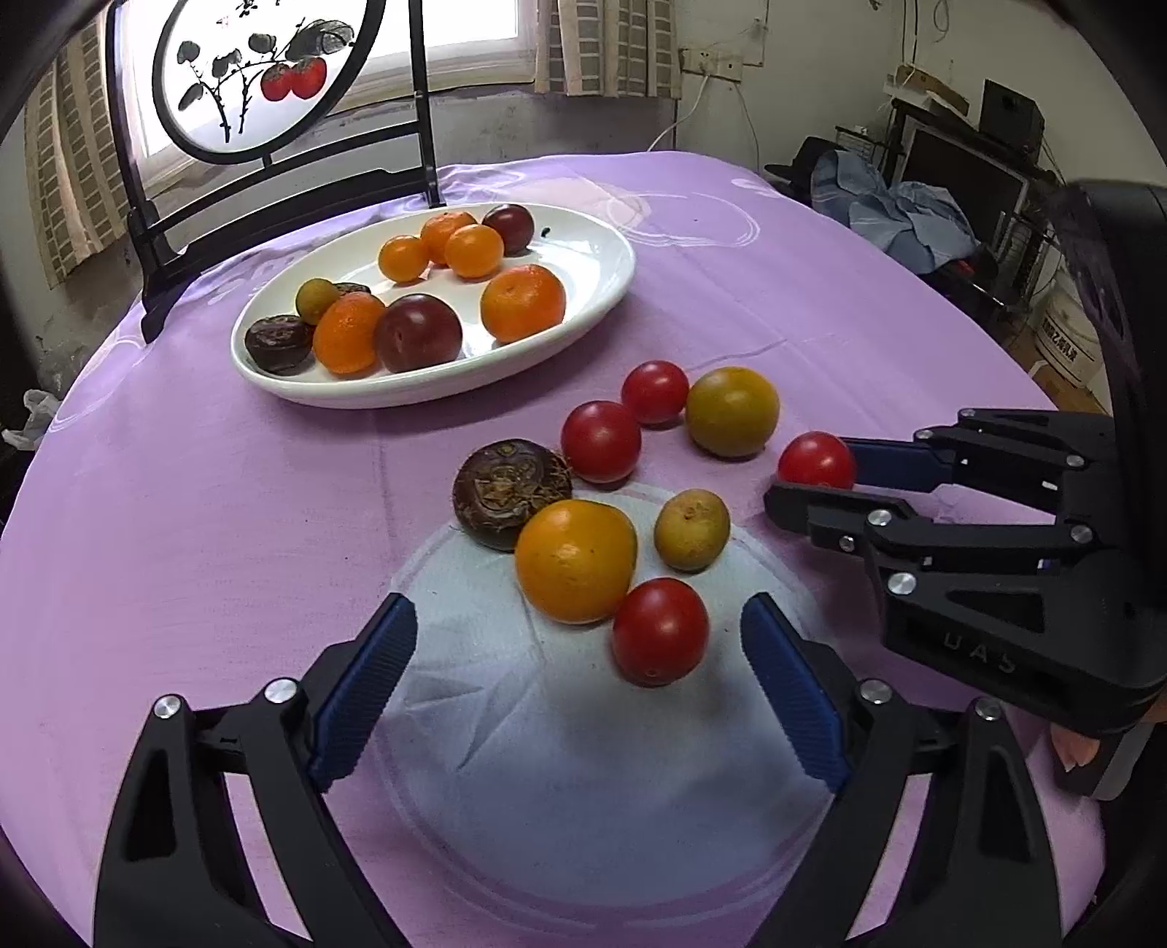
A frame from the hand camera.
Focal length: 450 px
### To focus on the red tomato at 660,631 instead of the larger yellow-green citrus at 731,411, should a photographer set the lens farther or nearer?
Nearer

### Counting items across the picture from one side, which side, left or right, should you count from for the dark brown wrinkled fruit at 506,491 to be counted before the small green-yellow fruit at 691,530?
Left

### If this photo is mirrored horizontally, which side of the dark brown wrinkled fruit at 506,491 will the small green-yellow fruit at 691,530 be on, left or right?
Left

